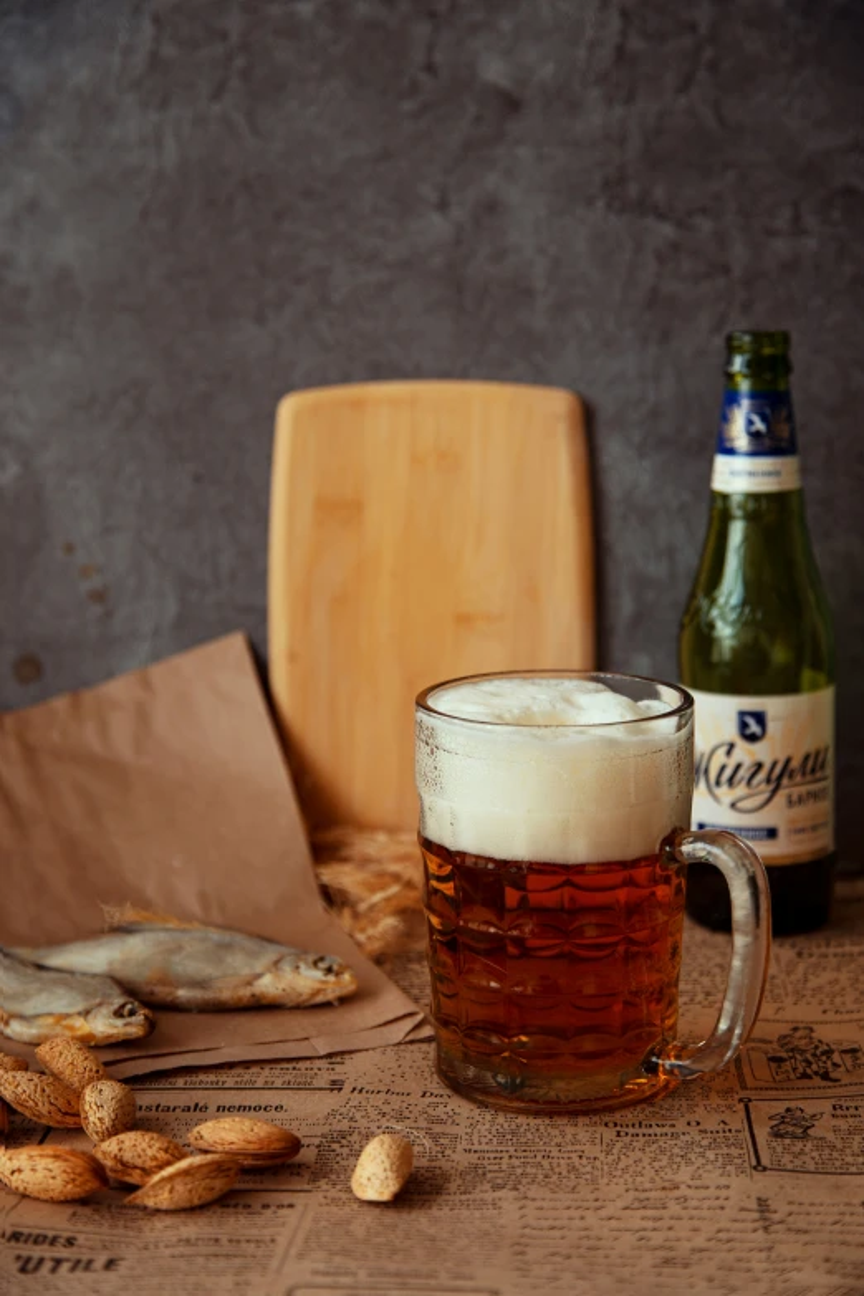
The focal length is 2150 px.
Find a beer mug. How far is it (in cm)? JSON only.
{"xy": [571, 889], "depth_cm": 70.4}
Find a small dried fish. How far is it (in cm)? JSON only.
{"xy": [202, 967], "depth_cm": 83.5}
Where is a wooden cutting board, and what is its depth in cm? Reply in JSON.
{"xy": [417, 568], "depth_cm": 100.4}
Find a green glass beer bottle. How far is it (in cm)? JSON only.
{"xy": [763, 656], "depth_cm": 90.3}
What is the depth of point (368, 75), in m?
0.970
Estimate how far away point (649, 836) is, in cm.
71.0
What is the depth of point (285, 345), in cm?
99.8
